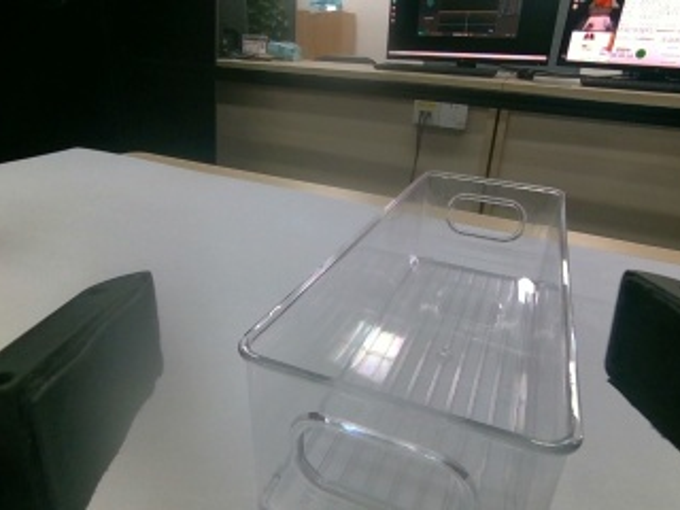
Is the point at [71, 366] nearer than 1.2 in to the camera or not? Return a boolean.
False

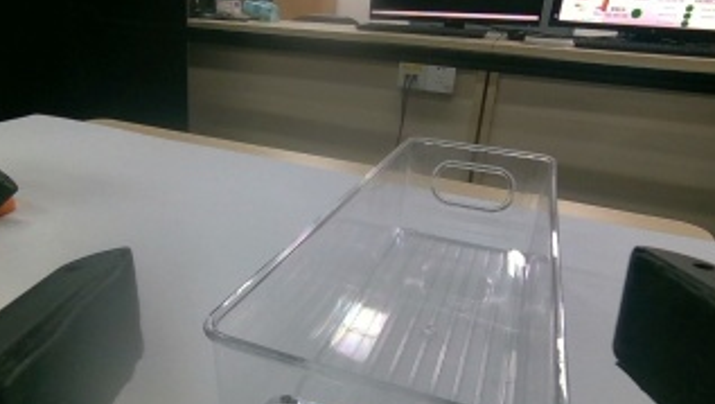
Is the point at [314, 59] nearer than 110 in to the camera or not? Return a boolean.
True

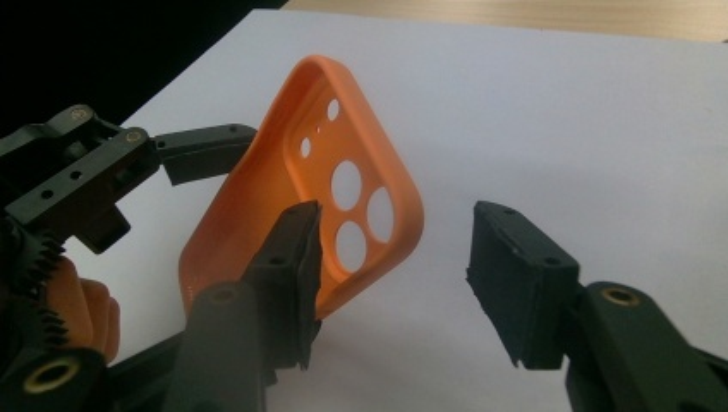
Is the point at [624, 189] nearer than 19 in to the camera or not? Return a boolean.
True

